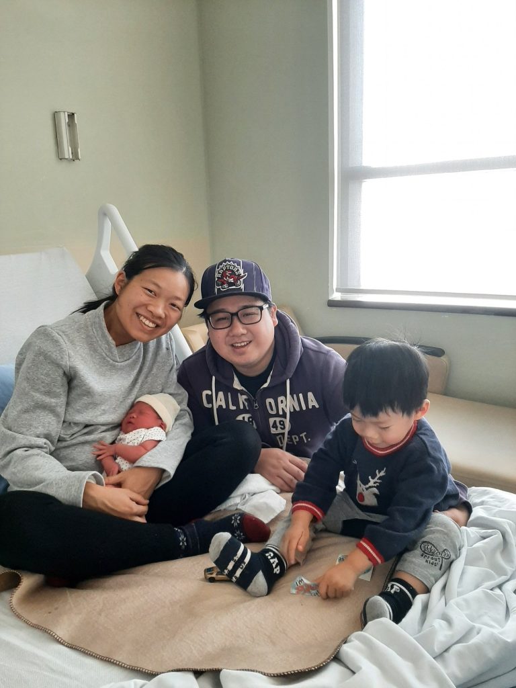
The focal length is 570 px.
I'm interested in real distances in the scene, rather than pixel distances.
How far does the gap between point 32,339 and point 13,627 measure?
2.02 feet

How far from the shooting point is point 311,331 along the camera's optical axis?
287 cm

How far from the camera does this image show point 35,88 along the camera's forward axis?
2113mm

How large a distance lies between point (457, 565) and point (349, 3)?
2.29m

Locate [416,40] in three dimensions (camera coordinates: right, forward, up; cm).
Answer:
(65, 231, 124)

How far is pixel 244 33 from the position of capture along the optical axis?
2725 millimetres

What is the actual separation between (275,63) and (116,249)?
1160 mm

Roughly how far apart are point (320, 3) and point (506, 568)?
238cm

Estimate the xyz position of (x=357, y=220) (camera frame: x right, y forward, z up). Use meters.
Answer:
(0.46, 2.62, 0.57)

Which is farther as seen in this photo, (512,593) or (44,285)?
(44,285)

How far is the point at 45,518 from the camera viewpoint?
111cm

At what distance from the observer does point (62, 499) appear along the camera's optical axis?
116 cm

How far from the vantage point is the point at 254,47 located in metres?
2.71

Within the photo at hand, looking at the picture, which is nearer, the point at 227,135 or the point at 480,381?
the point at 480,381

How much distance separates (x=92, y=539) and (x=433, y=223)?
1.94 meters

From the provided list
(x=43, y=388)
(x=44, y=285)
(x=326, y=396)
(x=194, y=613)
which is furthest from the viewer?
(x=44, y=285)

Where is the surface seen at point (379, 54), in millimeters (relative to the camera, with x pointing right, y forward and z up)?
(517, 2396, 1229)

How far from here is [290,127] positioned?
270cm

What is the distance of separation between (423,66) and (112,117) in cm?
132

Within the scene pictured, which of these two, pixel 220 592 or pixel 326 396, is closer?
pixel 220 592

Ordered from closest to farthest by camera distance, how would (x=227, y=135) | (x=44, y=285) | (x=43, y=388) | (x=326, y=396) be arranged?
(x=43, y=388) < (x=326, y=396) < (x=44, y=285) < (x=227, y=135)

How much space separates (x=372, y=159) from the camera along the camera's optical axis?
99.6 inches

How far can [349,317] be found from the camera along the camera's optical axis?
8.90ft
